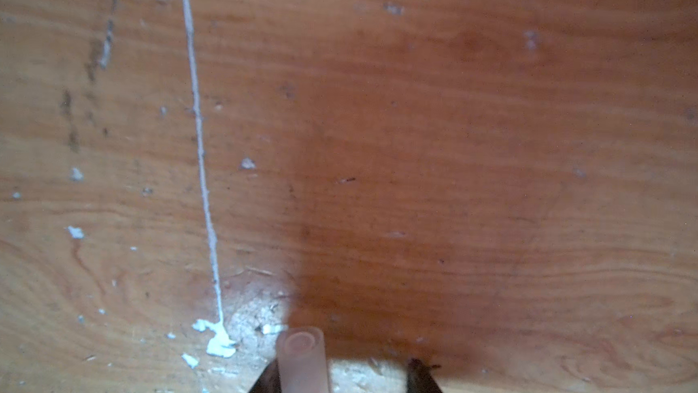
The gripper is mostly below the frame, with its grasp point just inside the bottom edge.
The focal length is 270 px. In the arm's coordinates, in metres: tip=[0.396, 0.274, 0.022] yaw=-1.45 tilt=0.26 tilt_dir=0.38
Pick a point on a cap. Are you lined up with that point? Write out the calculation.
Cap: pixel (305, 388)
Where the gripper would land: (341, 368)
Gap right in the picture ≈ -0.010 m
Gap up in the picture ≈ 0.005 m (as if seen from straight overhead; perspective puts the point's pixel below the landing spot)
Picture right, in the arm's axes = (cos(yaw), sin(yaw)) = (cos(-1.45), sin(-1.45)) = (0.121, -0.993)
Picture up, in the arm's axes = (-sin(yaw), cos(yaw)) = (0.993, 0.121)
Move = gap right · picture right + gap up · picture up = -0.010 · (0.121, -0.993) + 0.005 · (0.993, 0.121) = (0.004, 0.011) m
New position = tip + move = (0.396, 0.274) + (0.004, 0.011) = (0.400, 0.285) m
Length of the move = √(0.004² + 0.011²) = 0.012 m
Lined up (within 0.02 m)? 0.012 < 0.02, so yes
